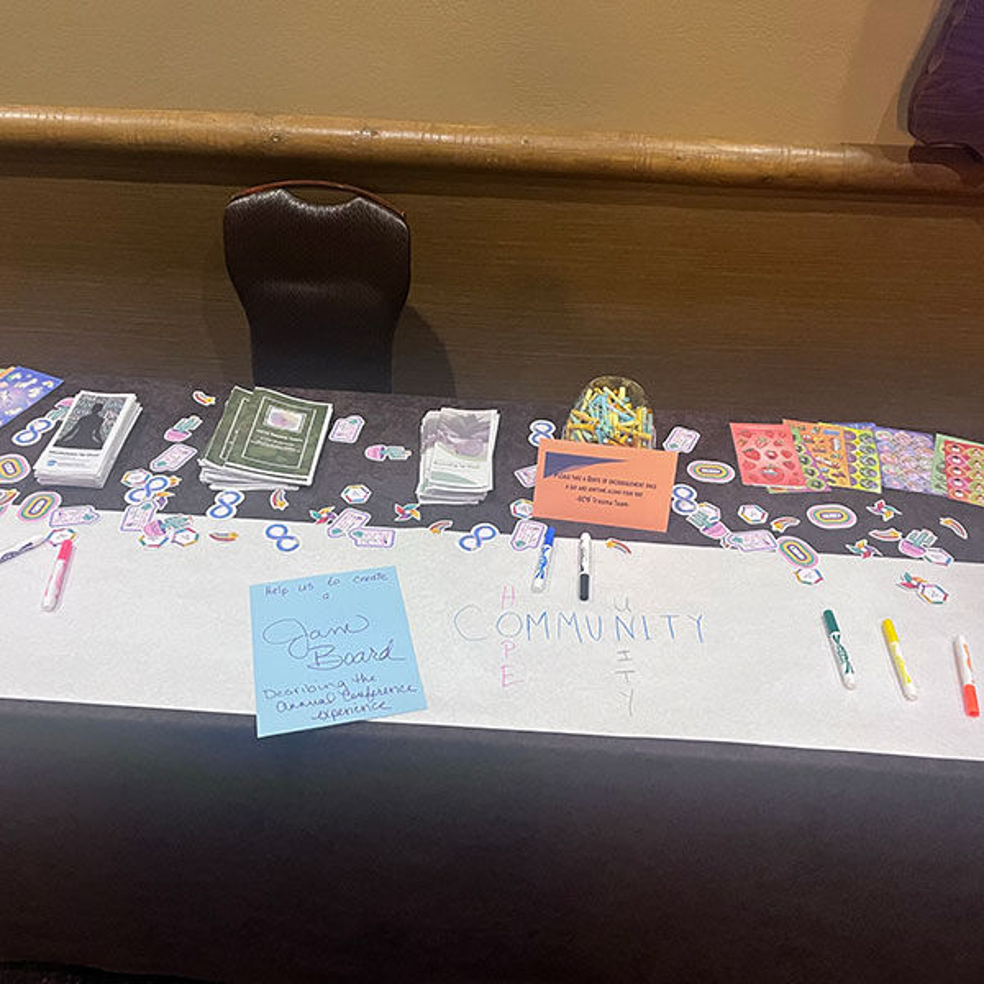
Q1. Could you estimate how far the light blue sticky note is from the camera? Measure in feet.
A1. Looks like 6.1 ft.

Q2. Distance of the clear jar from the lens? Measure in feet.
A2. That's 6.9 ft.

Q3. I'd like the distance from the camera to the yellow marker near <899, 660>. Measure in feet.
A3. Roughly 6.1 ft.

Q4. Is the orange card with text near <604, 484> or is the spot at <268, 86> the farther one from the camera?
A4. I think the spot at <268, 86>.

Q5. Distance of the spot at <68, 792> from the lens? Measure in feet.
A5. The spot at <68, 792> sits about 6.1 ft away.

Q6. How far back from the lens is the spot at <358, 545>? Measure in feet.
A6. Estimated at 6.6 ft.

